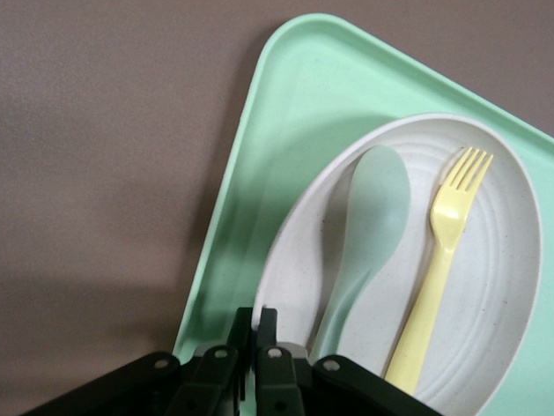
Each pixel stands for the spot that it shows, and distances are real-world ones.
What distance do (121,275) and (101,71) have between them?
0.09 metres

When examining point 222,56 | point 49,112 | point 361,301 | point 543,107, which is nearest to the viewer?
point 49,112

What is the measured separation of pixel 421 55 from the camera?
0.631ft

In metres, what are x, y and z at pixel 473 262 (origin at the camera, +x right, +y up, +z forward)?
(0.117, -0.032, 0.202)

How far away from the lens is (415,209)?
18.1 cm

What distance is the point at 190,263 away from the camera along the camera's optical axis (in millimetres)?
162

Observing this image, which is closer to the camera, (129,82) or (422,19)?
(129,82)

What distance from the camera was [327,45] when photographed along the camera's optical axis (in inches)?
6.56

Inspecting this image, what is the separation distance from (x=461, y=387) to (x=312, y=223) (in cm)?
14.6

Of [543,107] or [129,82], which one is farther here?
[543,107]

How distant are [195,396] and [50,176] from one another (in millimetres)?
105

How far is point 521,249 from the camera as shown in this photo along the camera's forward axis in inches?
7.72

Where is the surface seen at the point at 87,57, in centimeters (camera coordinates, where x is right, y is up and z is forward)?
(-7.6, 6.0, 13.7)

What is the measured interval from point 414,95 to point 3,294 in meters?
0.22

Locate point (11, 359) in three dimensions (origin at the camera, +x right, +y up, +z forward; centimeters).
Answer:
(-11.1, -6.3, 14.1)

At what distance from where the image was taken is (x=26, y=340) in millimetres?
142

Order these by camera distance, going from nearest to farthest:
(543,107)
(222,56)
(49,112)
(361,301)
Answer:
1. (49,112)
2. (222,56)
3. (361,301)
4. (543,107)

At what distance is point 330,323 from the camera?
16.3 centimetres

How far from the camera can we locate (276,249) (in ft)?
0.45

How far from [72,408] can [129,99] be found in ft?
0.37

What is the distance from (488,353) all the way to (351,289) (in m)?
0.11

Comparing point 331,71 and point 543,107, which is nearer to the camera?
point 331,71

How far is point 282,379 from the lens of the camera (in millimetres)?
103
